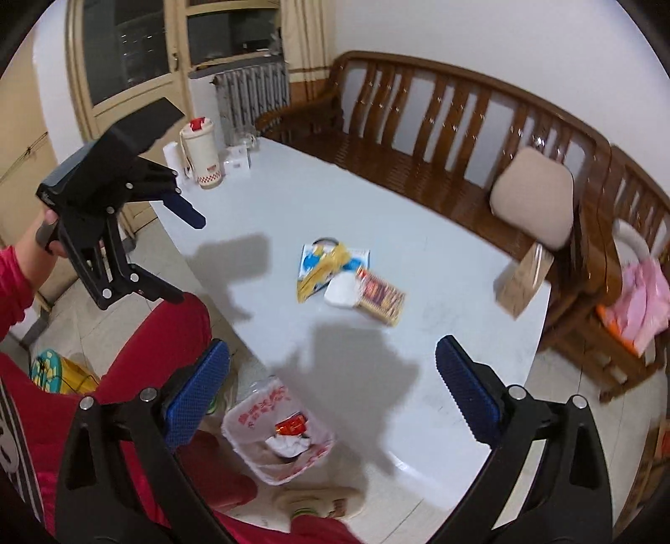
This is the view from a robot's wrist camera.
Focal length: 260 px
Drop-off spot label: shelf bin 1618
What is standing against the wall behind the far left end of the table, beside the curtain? It is a grey, ribbed radiator.
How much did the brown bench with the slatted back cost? The photo doesn't show what the bench cost, so I can't tell.
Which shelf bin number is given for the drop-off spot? The drop-off spot is shelf bin 1618.
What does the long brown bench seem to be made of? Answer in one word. Wood
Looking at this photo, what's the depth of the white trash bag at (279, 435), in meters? ~0.632m
